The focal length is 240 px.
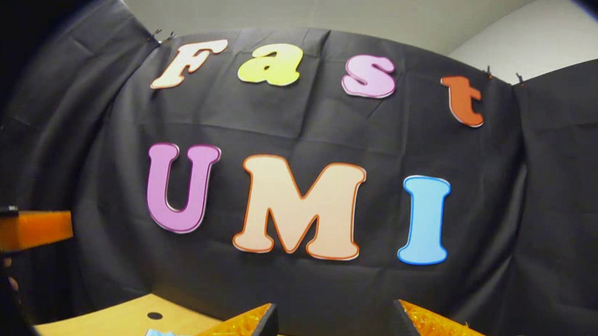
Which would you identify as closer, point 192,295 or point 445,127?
point 192,295

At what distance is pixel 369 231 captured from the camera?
610 millimetres

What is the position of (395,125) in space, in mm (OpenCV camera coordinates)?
(328, -177, 746)

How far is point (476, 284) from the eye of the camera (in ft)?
1.691

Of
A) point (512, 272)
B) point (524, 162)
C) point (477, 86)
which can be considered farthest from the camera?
point (477, 86)

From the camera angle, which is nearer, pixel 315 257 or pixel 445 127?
pixel 315 257

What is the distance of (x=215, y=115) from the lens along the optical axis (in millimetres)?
744

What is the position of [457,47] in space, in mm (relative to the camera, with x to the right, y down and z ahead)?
(1989, -2017, 2186)

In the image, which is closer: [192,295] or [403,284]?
[403,284]

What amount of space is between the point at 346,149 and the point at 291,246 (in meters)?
0.373

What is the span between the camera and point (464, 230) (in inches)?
22.75

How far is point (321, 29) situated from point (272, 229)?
100.0 centimetres

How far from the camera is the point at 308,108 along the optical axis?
30.11 inches

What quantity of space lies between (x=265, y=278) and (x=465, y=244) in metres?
0.649

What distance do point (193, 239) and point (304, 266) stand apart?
0.354m

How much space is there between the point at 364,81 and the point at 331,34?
1.289 feet

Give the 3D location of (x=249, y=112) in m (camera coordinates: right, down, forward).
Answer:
(-0.170, -0.216, 0.748)

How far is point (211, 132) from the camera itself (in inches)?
28.35

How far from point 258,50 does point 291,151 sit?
58.6 cm

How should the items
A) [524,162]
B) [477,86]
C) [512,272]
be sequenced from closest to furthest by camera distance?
[512,272], [524,162], [477,86]

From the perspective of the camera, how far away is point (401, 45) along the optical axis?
0.920 metres

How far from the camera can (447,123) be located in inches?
29.58

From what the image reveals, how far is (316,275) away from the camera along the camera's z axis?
1.923 feet
